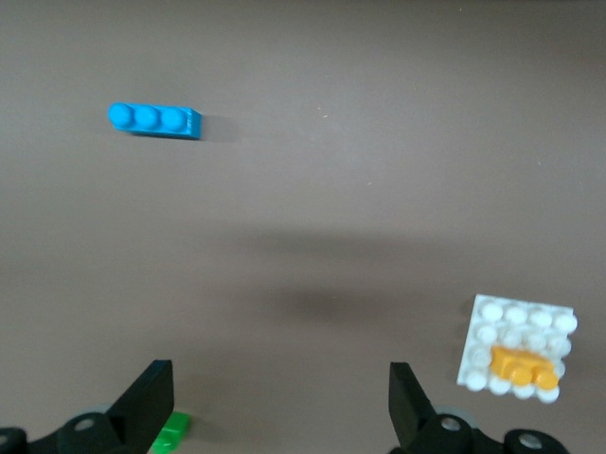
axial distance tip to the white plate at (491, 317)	11.7 in
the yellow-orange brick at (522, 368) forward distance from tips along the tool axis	10.4 in
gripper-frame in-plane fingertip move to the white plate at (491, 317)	Right: 9.7 in and down: 2.9 in
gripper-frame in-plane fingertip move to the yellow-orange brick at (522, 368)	Right: 10.7 in and down: 5.0 in
